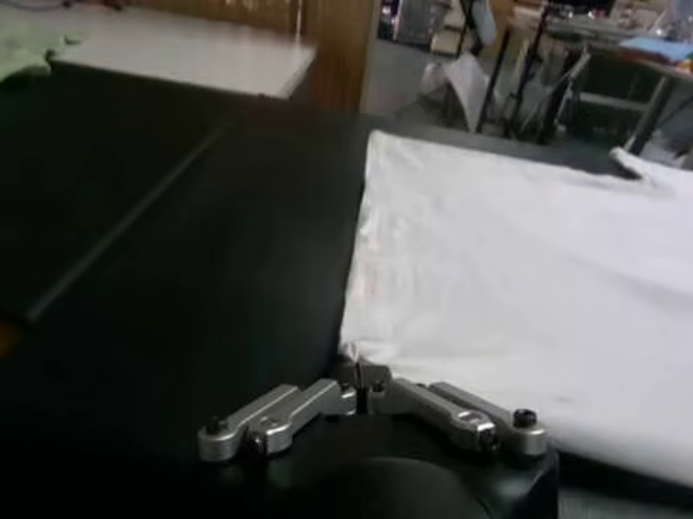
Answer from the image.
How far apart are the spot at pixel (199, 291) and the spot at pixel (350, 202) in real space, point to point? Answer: Best guess: 19 centimetres.
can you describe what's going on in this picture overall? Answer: a robot gripper with silver metal linkages is at the bottom of the view, over a black tabletop. its tips are at the corner of a piece of white fabric spread out on the right. behind the table there's a blurry, cluttered room with another work table and some equipment.
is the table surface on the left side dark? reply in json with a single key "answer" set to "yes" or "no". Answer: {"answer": "yes"}
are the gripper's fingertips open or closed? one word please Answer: closed
